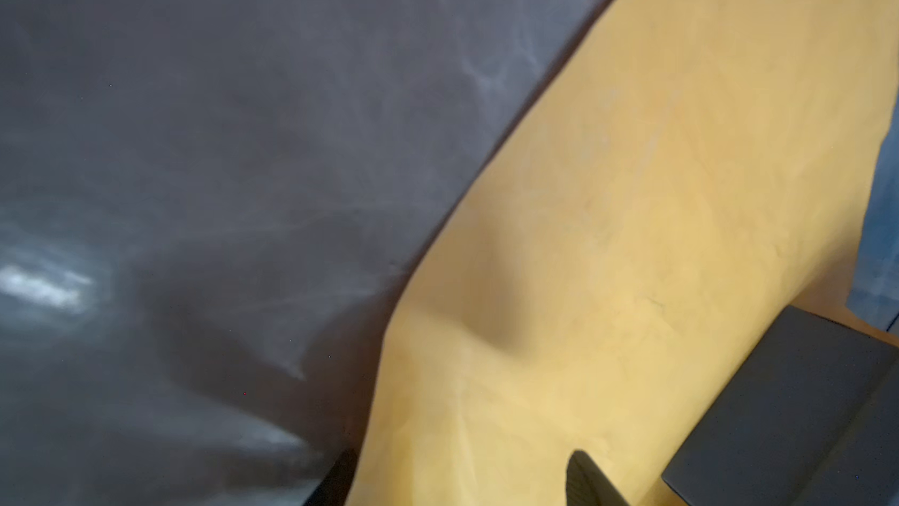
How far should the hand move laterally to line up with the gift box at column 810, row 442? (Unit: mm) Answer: Right by 168 mm
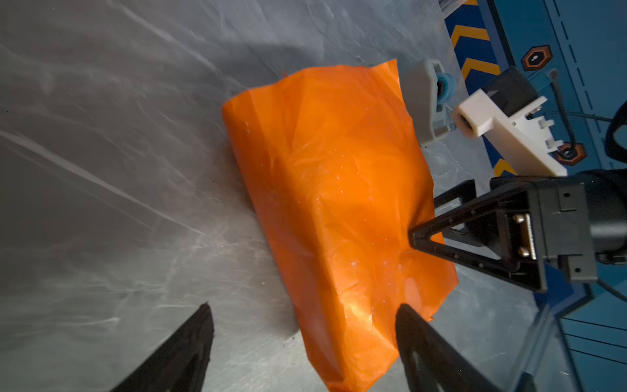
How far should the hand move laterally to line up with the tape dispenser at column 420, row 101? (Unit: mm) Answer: Right by 182 mm
